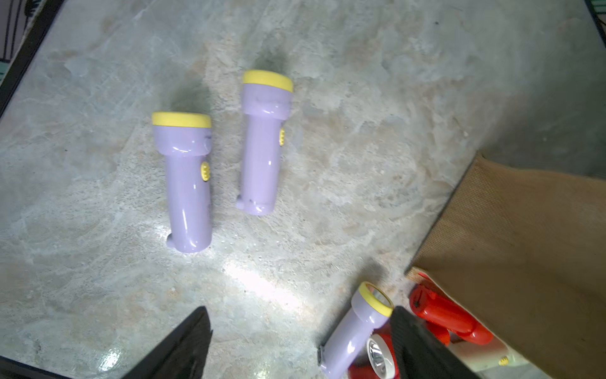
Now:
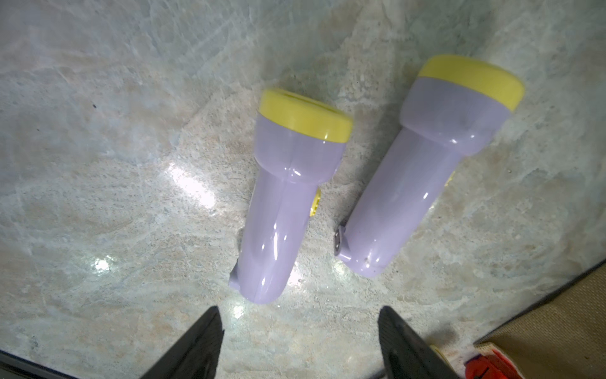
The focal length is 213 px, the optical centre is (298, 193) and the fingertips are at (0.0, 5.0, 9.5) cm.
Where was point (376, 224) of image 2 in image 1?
[248, 175]
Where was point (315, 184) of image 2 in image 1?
[198, 156]
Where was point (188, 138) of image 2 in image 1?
[125, 156]
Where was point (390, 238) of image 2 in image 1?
[260, 182]
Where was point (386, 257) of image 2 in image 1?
[263, 196]
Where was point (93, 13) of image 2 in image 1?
[60, 101]
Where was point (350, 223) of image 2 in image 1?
[241, 184]
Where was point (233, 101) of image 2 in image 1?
[147, 128]
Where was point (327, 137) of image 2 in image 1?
[193, 125]
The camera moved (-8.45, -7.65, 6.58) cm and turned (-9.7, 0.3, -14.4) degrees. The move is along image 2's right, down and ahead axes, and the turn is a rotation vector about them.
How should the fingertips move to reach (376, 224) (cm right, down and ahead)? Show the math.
Match in image 1: (248, 175)
Lens distortion: small
Corrected for the turn = (248, 175) rotated by (9.7, -0.3, 14.4) degrees = (256, 125)
Parallax in x = 256 - 376 = -120 px
Pixels from centre = 256 - 298 = -42 px
Depth = (focal length · move right - pixels from centre · move ahead) / parallax = (213 · (-8.45) - (-42) · 6.58) / (-120) = (-1799.85 - (-276.36)) / (-120) = -1523.49 / (-120) = 12.7 cm
Right of the camera ≈ 4.6 cm
Down from the camera ≈ 1.7 cm
Offset = (right, down, depth) - fingertips = (4.6, 1.7, 12.7) - (0.0, 5.0, 9.5) = (4.6, -3.3, 3.2) cm
If I closed now, would that point be between the fingertips? no
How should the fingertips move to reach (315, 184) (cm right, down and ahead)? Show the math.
Match in image 1: (198, 156)
Lens distortion: small
Corrected for the turn = (198, 156) rotated by (9.7, -0.3, 14.4) degrees = (209, 92)
Parallax in x = 209 - 315 = -106 px
Pixels from centre = 209 - 298 = -89 px
Depth = (focal length · move right - pixels from centre · move ahead) / parallax = (213 · (-8.45) - (-89) · 6.58) / (-106) = (-1799.85 - (-585.62)) / (-106) = -1214.23 / (-106) = 11.5 cm
Right of the camera = (x - centre x) · depth / focal length = (315 - 298) · 11.5 / 213 = 0.9 cm
Down from the camera = (y - centre y) · depth / focal length = (184 - 193) · 11.5 / 213 = -0.5 cm
Offset = (right, down, depth) - fingertips = (0.9, -0.5, 11.5) - (0.0, 5.0, 9.5) = (0.9, -5.5, 2.0) cm
If I closed now, would that point be between the fingertips? no
